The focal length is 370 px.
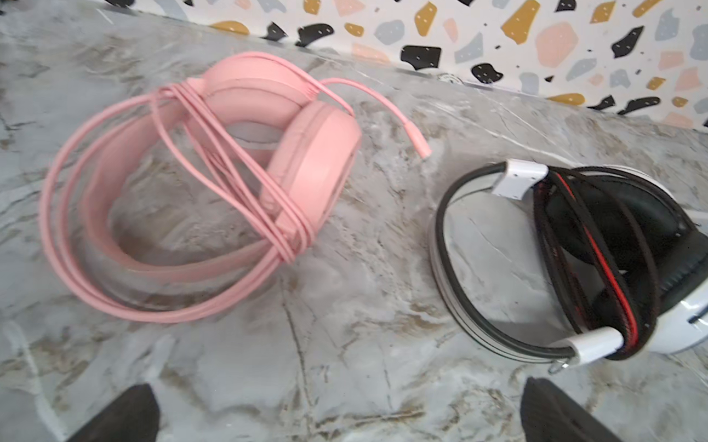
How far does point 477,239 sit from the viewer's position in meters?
0.364

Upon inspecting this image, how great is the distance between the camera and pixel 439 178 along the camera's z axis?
39.3cm

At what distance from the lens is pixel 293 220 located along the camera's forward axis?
9.96 inches

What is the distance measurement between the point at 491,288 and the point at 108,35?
468 millimetres

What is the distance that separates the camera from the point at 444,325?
0.311 m

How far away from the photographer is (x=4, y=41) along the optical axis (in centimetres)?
35.2

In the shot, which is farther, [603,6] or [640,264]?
[603,6]

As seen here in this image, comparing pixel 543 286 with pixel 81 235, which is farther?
pixel 543 286

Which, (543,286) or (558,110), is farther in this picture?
(558,110)

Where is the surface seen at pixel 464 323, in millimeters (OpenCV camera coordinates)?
(88, 76, 305)

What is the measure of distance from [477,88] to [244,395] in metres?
0.442

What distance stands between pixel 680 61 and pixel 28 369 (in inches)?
30.17

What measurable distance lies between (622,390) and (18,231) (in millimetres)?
490

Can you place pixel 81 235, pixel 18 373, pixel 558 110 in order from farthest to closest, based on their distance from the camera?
1. pixel 558 110
2. pixel 81 235
3. pixel 18 373

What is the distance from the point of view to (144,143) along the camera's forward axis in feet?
0.920

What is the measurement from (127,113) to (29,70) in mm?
108

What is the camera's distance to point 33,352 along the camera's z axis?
23.5 cm

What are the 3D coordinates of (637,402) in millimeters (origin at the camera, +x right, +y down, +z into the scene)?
(231, 137, 318)

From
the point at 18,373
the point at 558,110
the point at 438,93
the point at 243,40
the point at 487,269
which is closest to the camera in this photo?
the point at 18,373

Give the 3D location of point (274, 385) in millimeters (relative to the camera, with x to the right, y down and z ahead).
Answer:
(-55, 105, 259)

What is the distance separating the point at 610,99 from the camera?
56.0 centimetres

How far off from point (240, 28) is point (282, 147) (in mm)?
306

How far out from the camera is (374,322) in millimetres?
297
